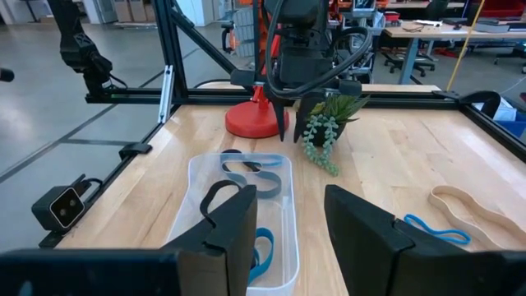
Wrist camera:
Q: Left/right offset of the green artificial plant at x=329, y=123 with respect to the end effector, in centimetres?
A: 10.7 centimetres to the right
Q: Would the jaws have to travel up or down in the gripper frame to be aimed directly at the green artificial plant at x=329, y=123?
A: down
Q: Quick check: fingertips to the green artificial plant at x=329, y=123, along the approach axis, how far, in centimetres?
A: 37.1 centimetres
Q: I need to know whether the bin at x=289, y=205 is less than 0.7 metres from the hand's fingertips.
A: yep
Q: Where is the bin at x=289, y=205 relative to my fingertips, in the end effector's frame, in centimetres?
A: 2.7 centimetres to the right, then 16.1 centimetres down, then 24.8 centimetres forward
